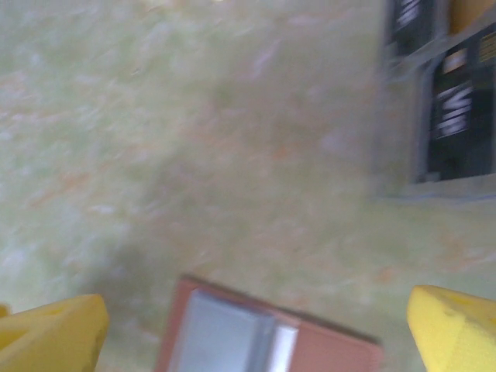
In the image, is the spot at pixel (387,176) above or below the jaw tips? Above
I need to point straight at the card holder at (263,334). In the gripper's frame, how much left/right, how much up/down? 0.8 cm to the right / 12.2 cm down
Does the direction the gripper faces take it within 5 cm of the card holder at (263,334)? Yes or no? No
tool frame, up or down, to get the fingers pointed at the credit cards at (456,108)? Up
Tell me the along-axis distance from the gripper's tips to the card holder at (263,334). 8.8 cm
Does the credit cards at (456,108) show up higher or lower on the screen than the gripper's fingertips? Higher
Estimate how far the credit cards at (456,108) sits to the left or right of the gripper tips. 12.0 cm to the right
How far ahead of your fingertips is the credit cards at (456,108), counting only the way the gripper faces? 11.0 cm
